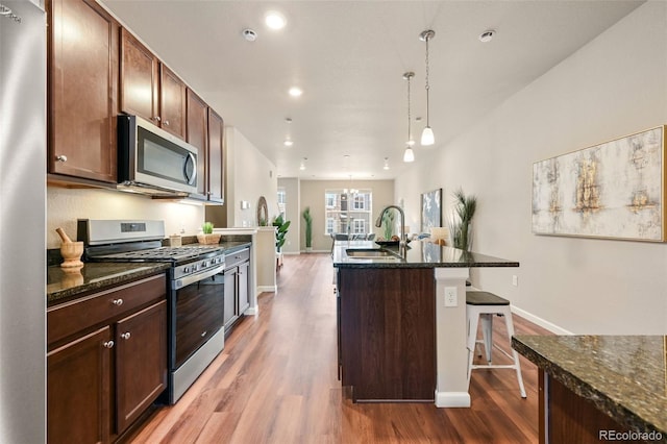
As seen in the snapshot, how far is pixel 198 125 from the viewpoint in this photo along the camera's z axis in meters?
3.11

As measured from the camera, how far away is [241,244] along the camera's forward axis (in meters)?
3.57

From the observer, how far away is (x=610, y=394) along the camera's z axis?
1.56ft

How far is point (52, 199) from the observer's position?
1.84m

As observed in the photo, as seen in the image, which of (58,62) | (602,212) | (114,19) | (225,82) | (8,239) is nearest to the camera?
(8,239)

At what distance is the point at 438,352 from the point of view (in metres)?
1.92

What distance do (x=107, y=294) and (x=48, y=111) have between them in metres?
0.96

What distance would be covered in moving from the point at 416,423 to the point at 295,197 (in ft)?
31.7

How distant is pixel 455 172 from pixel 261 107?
3.73 metres

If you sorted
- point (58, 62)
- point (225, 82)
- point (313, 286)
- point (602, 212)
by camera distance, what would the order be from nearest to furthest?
point (58, 62), point (602, 212), point (225, 82), point (313, 286)

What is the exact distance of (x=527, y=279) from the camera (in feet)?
11.5

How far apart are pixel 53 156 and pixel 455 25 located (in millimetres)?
2762

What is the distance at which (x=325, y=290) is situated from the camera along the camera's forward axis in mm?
5273

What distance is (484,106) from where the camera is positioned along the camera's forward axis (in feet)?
13.3

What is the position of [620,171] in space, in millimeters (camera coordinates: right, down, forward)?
(2236, -394, 2336)

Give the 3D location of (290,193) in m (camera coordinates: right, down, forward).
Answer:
(-1.58, -1.05, 10.99)

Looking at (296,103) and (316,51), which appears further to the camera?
(296,103)

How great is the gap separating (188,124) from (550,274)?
3967mm

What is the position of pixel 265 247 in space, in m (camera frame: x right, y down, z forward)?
(-1.12, 0.42, 4.93)

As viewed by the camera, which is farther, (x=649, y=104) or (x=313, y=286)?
(x=313, y=286)

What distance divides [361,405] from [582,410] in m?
1.60

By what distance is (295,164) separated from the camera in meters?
8.07

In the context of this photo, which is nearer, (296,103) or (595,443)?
(595,443)
